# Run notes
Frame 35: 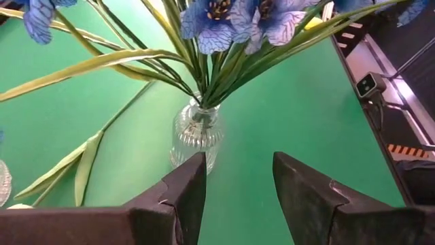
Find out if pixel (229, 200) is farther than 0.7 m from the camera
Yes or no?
no
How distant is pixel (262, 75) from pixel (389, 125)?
2.03 m
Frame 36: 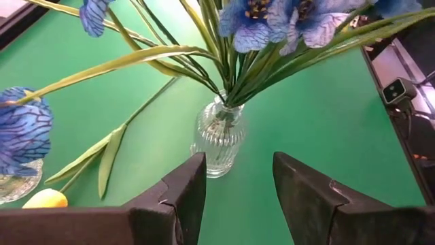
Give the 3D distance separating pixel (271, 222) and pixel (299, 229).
0.22 m
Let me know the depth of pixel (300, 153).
0.35 m
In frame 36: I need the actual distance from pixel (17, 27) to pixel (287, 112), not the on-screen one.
0.50 m
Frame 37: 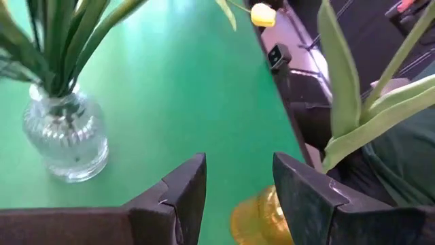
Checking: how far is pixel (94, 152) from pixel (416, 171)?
0.82 m
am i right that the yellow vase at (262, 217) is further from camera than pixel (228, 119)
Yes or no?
no
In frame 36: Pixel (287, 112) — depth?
0.40 m
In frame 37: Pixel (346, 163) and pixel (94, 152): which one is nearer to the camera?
pixel (94, 152)
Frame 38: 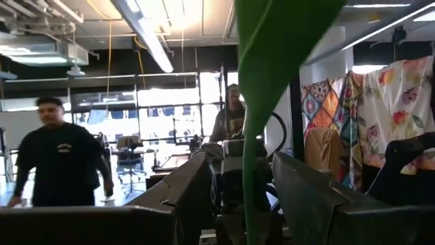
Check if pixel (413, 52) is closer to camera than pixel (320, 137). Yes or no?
no
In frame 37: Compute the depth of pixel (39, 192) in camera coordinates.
0.23 m
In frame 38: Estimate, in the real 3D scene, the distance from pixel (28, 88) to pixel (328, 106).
4.75 m
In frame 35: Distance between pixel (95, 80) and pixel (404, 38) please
3.03 m
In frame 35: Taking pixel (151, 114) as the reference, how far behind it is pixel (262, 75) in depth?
0.12 m
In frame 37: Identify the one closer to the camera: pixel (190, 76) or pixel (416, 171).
pixel (190, 76)
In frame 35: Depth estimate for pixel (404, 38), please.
2.31 m
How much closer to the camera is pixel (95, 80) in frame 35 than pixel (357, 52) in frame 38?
3.53 m
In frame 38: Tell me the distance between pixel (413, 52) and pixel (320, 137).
2.95 m
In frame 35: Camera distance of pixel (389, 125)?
1.92 m
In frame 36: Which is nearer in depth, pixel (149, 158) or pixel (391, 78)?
pixel (149, 158)
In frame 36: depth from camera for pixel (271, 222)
0.28 m
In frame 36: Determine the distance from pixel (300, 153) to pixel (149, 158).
0.23 m
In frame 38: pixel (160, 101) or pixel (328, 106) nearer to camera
pixel (328, 106)
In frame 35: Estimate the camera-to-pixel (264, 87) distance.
0.45 m
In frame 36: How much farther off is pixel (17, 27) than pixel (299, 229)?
0.30 m
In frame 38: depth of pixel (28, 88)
3.67 m
